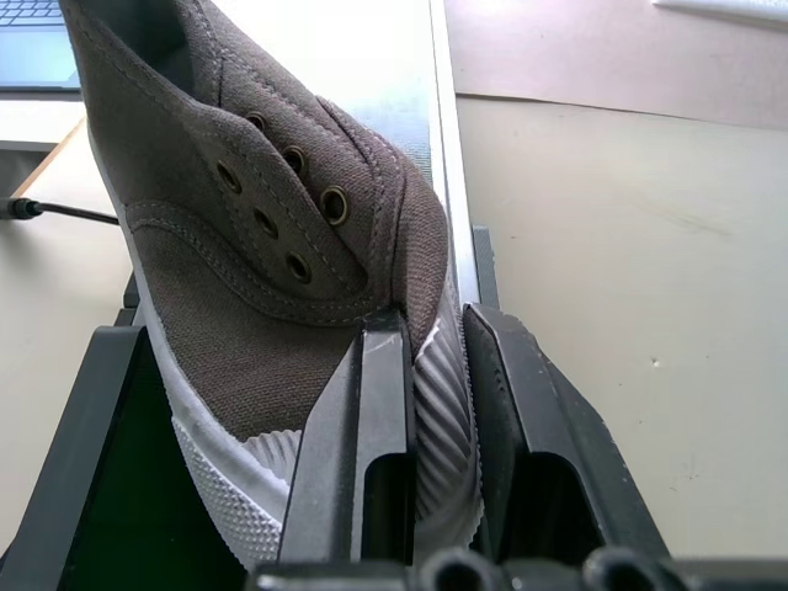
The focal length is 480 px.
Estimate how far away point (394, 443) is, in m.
0.063
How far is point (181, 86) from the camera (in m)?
0.105
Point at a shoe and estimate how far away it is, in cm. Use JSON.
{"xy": [277, 222], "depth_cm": 10.3}
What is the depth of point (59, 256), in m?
0.235
